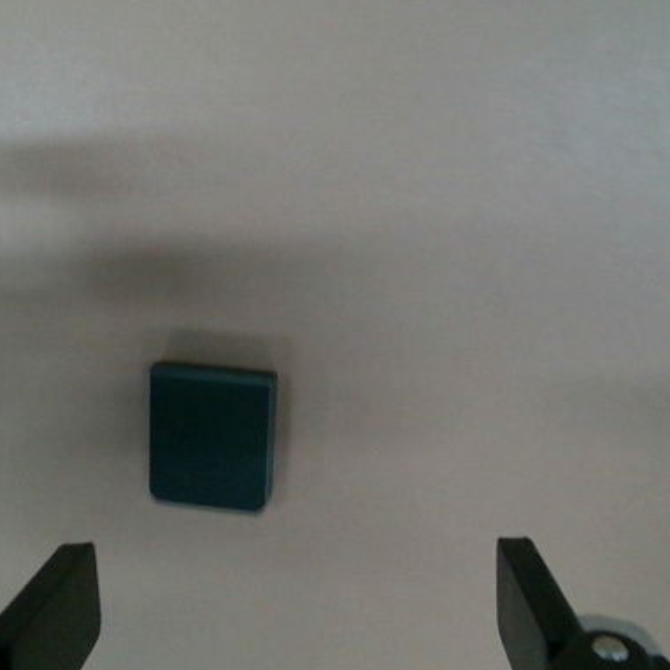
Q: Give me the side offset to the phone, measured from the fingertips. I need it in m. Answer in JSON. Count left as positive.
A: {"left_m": 0.059}
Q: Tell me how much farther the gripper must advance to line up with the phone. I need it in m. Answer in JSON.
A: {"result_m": 0.208}
